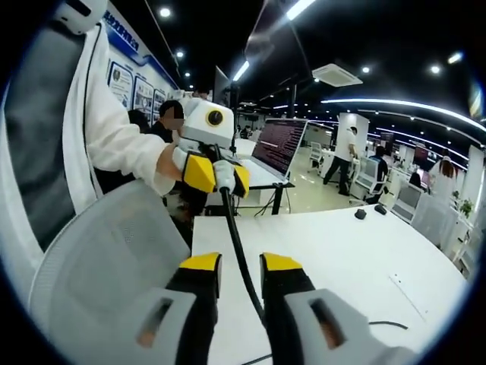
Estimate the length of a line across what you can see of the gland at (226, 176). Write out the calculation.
Actual span ≈ 1.5 cm
Edge pixels: (216, 178), (234, 175)
Apparent span = √((234 - 216)² + (178 - 175)²) = 18 px
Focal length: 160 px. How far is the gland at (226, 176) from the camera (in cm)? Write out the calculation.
Distance from the camera = focal length × actual span / apparent span = 160 × 1.5 / 18 = 13.3 cm
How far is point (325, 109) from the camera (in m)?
4.850
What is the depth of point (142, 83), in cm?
185.3
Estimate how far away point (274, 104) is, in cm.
468.5
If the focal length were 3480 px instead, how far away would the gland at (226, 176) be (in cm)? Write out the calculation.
Distance from the camera = focal length × actual span / apparent span = 3480 × 1.5 / 18 = 290.0 cm
